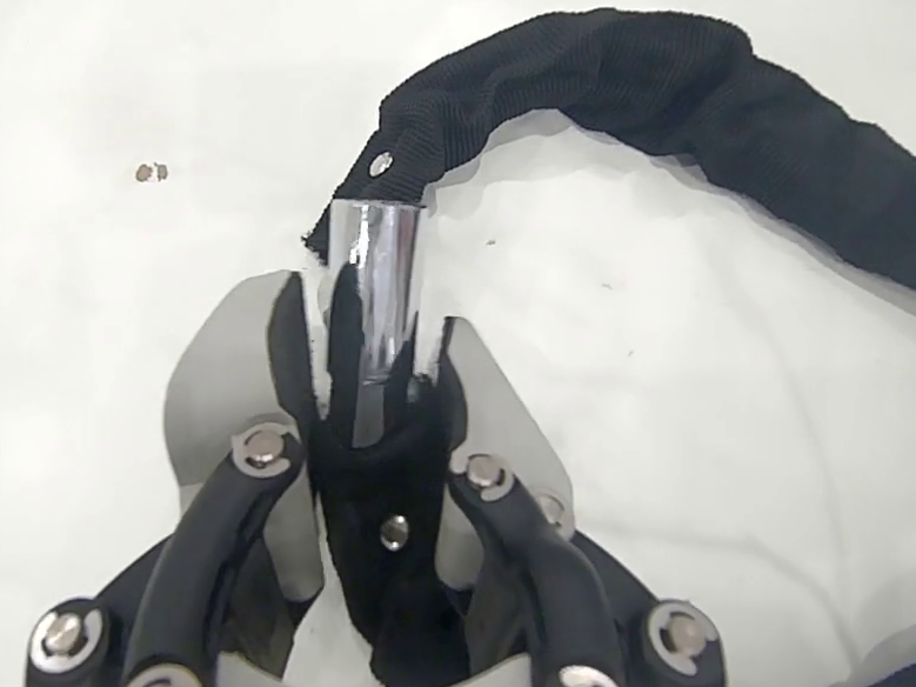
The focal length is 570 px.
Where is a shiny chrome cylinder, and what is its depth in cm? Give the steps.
Position in the image: (375, 237)
Endpoints: (369, 444), (376, 202)
Size in pixels = sqrt((376 - 369)**2 + (444 - 202)**2) = 242 px
Physical size ~ 4.8 cm
Distance from the camera = focal length * physical size / size in pixels = 570 * 4.8 / 242 = 11.3 cm
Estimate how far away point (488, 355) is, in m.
0.118
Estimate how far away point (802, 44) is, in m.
0.154
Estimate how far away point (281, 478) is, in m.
0.083
